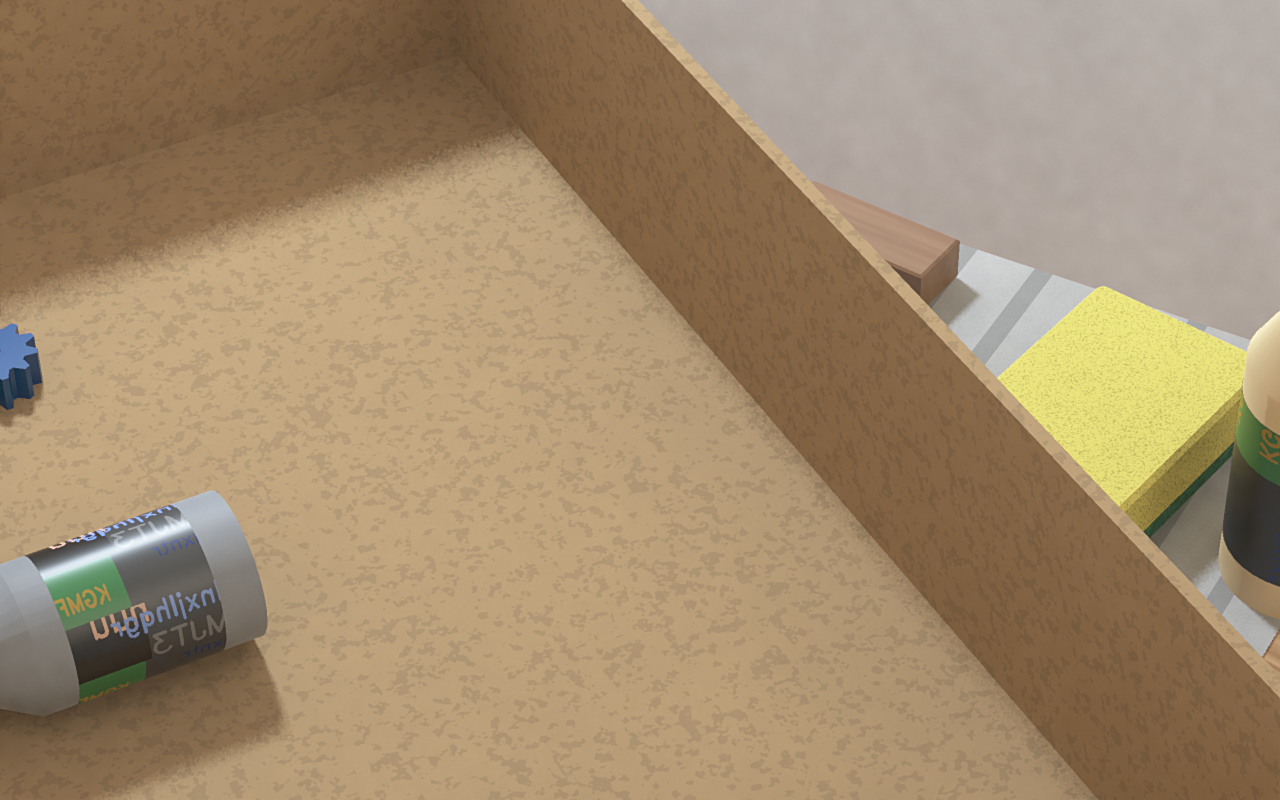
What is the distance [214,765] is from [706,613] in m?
0.178

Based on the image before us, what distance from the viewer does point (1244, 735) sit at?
101.6cm

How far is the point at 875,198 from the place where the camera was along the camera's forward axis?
6.006 ft

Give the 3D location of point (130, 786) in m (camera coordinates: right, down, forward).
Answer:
(-0.167, 0.127, 1.126)

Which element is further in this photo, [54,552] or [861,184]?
[861,184]

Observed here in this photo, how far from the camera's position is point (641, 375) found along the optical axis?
1280 millimetres

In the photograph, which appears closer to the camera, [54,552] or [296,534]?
[54,552]

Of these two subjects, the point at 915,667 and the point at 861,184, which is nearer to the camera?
the point at 915,667

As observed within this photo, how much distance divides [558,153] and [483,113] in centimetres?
5.3

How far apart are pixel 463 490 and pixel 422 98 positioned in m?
0.241

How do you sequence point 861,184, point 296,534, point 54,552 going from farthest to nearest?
point 861,184 > point 296,534 > point 54,552

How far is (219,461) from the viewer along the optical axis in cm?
124.6

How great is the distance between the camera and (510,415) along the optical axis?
1264 mm

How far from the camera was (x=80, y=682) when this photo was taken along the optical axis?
112.7cm

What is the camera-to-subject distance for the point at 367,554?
3.964 feet

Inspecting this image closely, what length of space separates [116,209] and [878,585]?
1.187ft

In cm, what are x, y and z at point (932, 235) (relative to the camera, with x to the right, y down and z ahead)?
(11.2, -6.3, 131.5)

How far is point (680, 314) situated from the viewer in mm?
1307

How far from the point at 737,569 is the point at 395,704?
13.3 cm

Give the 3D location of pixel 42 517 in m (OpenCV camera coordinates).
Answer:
(-0.213, 0.042, 1.224)

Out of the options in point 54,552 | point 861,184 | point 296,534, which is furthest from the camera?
point 861,184

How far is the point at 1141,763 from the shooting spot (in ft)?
3.548

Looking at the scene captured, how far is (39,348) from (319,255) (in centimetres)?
11.6
